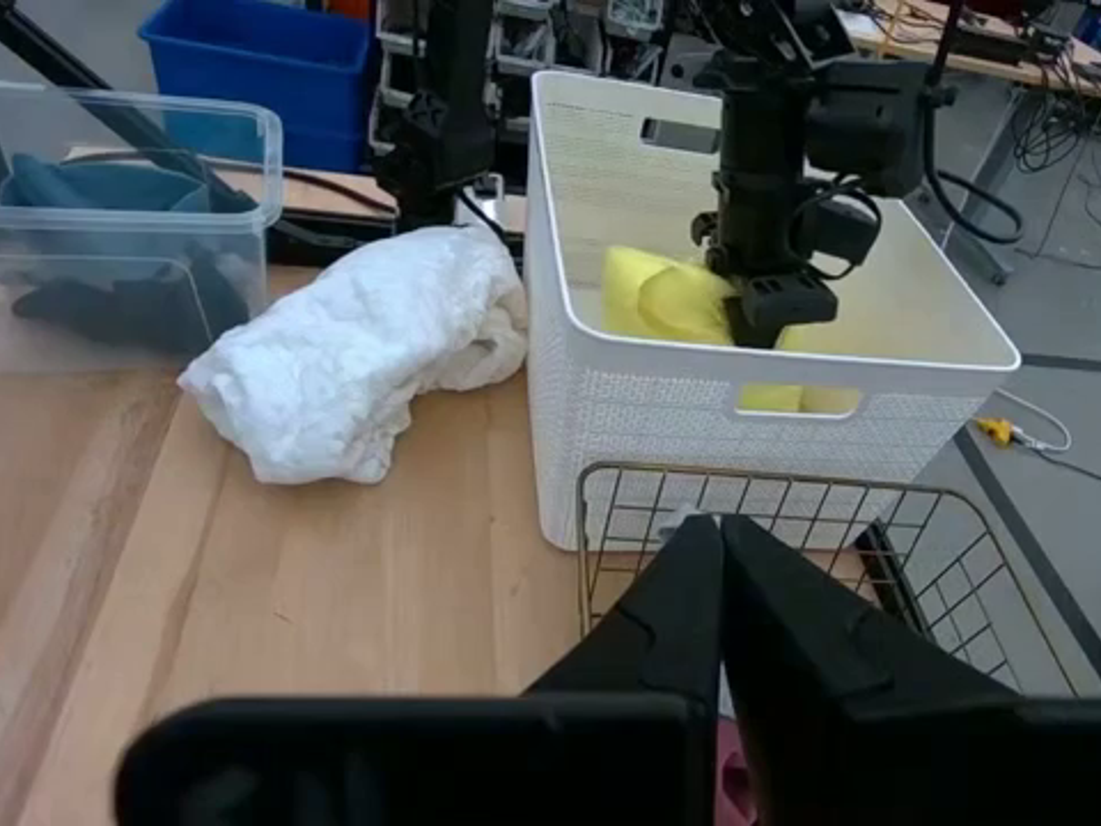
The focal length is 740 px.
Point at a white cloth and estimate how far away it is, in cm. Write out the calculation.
Pixel: (400, 329)
Edges: (246, 452), (502, 246)
Size in pixels = √((502 − 246)² + (452 − 246)²) = 329 px
Physical size ≈ 26.9 cm
Distance from the camera = focal length × physical size / size in pixels = 740 × 26.9 / 329 = 60.5 cm
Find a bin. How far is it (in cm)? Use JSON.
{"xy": [83, 260], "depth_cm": 50.1}
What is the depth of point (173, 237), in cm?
50.5
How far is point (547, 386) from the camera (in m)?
0.514
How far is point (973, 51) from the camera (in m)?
2.402
